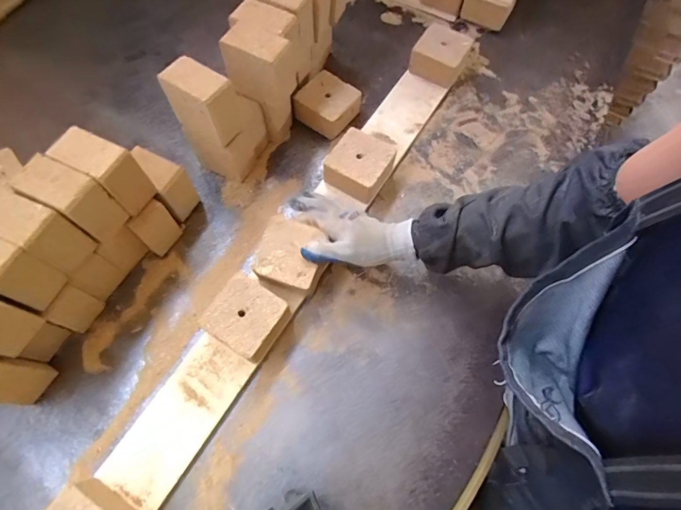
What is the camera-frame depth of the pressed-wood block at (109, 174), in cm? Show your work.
Edge pixels: (62, 135), (152, 199)
Real span parallel to the image plane ≈ 14.2 cm
Apparent span = √((152 - 62)² + (199 - 135)²) = 110 px
Focal length ≈ 380 px
Distance = focal length × real span / apparent span = 380 × 14.2 / 110 = 49.1 cm
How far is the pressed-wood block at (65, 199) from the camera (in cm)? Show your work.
Edge pixels: (24, 166), (123, 226)
Real span parallel to the image plane ≈ 14.5 cm
Apparent span = √((123 - 24)² + (226 - 166)²) = 116 px
Distance = focal length × real span / apparent span = 380 × 14.5 / 116 = 47.5 cm
